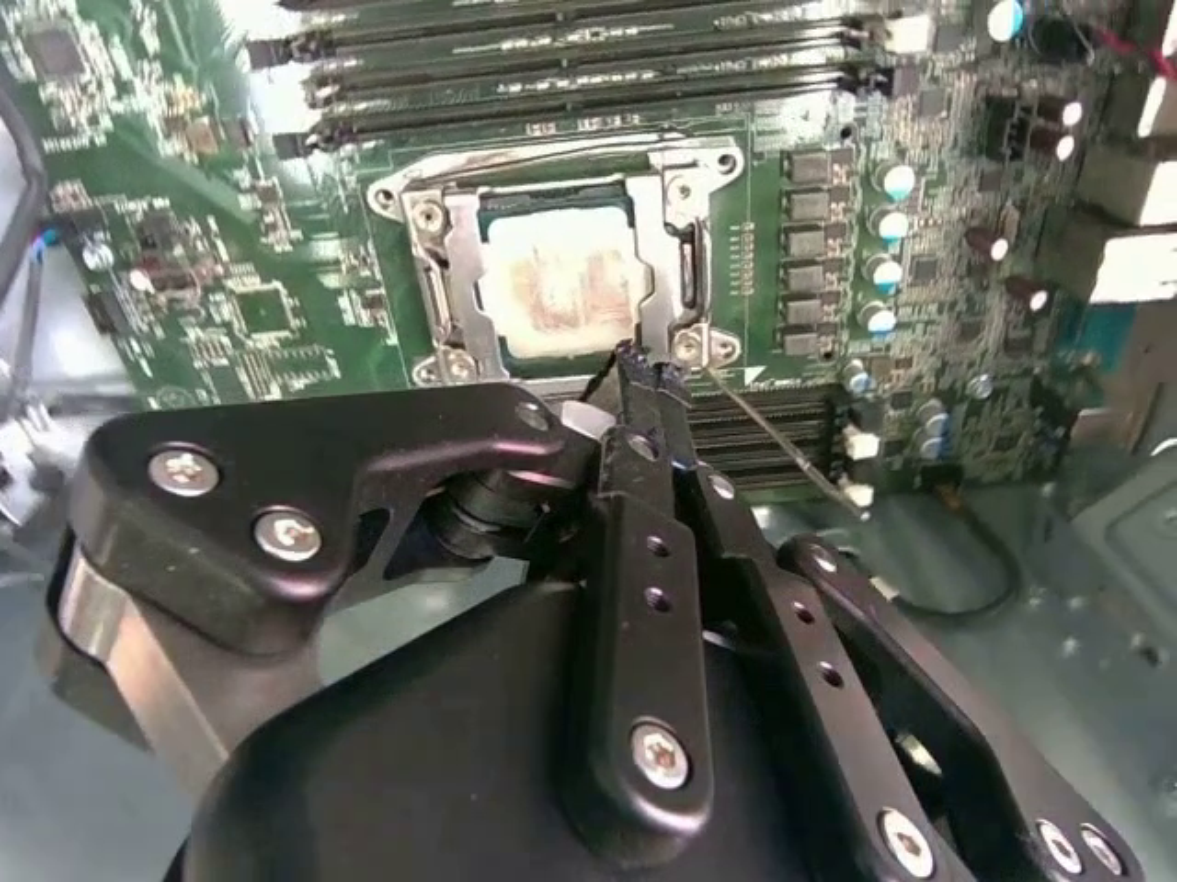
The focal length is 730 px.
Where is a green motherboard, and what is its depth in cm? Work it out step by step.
Location: (328, 197)
Edge pixels: (65, 244), (1039, 244)
Size in pixels = 1039 − 65 = 974 px
Physical size ≈ 28.1 cm
Depth = focal length × physical size / size in pixels = 730 × 28.1 / 974 = 21.1 cm
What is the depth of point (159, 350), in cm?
22.7
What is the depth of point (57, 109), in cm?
18.9
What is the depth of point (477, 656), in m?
0.072
